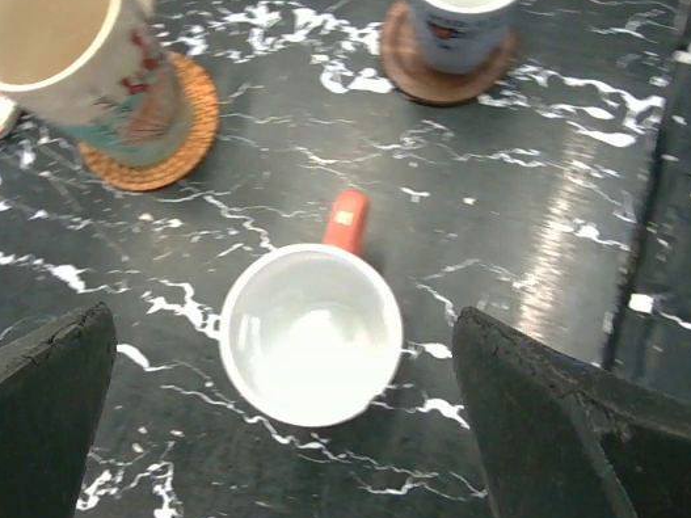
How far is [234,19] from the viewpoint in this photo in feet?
1.339

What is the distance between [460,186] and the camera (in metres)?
0.374

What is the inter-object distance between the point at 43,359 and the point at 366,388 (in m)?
0.171

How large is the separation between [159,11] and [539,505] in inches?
16.74

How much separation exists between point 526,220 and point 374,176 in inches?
3.93

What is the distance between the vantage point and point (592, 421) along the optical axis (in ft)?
0.291

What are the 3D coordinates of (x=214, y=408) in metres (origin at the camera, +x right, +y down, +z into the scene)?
(-0.085, 0.096, 0.359)

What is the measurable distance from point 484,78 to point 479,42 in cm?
5.3

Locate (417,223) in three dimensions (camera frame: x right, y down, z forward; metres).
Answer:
(0.045, -0.023, 0.372)

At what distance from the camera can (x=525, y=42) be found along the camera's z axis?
0.389m

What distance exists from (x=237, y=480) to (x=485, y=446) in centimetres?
26.0

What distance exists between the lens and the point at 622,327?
0.354 metres

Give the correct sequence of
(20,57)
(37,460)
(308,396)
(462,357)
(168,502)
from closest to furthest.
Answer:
(37,460)
(462,357)
(308,396)
(20,57)
(168,502)

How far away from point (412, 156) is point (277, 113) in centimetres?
9.8

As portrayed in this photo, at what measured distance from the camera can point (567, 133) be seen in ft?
1.234

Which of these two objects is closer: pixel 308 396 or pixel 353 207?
pixel 308 396

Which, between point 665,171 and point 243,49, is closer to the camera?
point 665,171

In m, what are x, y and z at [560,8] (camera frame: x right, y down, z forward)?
(0.144, -0.169, 0.392)

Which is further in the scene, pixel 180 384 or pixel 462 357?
pixel 180 384

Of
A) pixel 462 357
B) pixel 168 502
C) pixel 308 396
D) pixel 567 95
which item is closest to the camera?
pixel 462 357

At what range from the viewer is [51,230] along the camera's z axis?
0.389m

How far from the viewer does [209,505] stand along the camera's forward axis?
13.74 inches

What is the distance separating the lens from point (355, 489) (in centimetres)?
34.6
